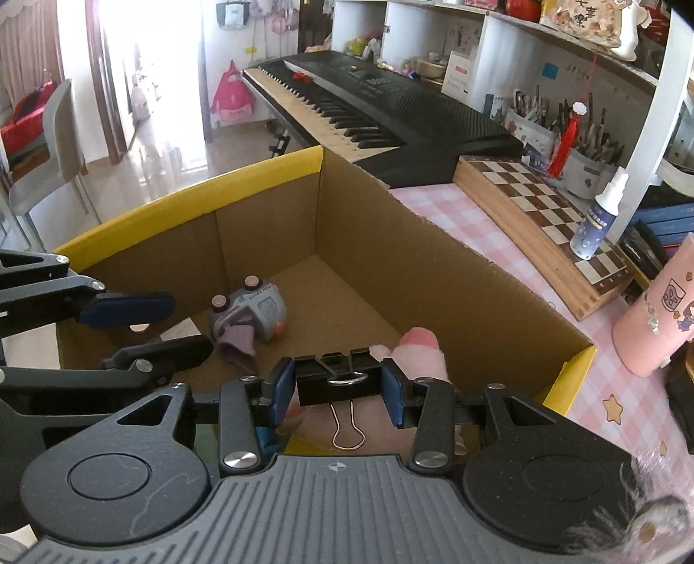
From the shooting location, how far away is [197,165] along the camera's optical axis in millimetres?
1955

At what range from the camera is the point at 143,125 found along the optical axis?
2.562m

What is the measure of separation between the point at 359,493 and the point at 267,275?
0.878 feet

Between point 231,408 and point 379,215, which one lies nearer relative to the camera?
point 231,408

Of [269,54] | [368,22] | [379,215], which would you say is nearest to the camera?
[379,215]

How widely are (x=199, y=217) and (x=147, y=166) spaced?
2329 millimetres

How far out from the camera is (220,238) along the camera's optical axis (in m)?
0.236

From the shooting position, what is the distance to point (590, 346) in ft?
0.424

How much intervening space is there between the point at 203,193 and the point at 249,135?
244.3 cm

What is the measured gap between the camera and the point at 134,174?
1902 mm

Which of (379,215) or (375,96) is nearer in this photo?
(379,215)

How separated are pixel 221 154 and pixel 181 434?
236.3 cm

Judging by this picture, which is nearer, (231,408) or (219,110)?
(231,408)

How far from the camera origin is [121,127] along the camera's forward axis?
1.998m

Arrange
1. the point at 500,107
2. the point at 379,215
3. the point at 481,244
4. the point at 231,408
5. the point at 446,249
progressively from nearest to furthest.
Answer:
the point at 231,408
the point at 446,249
the point at 379,215
the point at 481,244
the point at 500,107

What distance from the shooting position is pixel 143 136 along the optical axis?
7.764ft

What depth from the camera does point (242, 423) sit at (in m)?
0.070

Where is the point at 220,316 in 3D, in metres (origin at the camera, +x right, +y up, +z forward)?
(-0.081, -0.020, 0.222)

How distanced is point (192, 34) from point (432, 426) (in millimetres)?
2645

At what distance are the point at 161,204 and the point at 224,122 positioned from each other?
8.016 ft

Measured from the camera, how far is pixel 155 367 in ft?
0.389

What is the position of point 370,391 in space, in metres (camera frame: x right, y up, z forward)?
(0.015, -0.044, 0.132)

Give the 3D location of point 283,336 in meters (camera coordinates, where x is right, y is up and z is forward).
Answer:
(-0.042, -0.040, 0.263)
